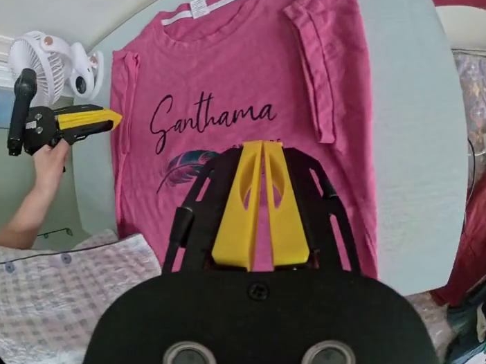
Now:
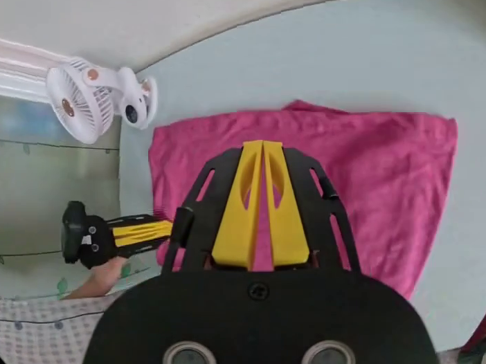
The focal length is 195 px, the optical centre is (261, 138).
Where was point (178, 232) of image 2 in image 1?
on the gripper
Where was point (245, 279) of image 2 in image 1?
on the gripper
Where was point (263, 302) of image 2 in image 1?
on the gripper
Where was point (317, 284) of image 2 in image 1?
on the gripper
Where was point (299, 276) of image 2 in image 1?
on the gripper
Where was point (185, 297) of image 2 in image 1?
on the gripper
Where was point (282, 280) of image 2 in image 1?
on the gripper
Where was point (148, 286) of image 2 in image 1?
on the gripper
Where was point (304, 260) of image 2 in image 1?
on the gripper
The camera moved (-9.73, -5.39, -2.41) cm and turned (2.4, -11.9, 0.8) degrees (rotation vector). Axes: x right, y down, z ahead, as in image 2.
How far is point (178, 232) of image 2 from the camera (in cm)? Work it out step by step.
In image 1: it moves with the camera, so can't triangulate
Depth by eye ~ 6.7 cm
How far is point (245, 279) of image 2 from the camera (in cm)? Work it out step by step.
In image 1: it moves with the camera, so can't triangulate
Depth by eye ~ 4.7 cm
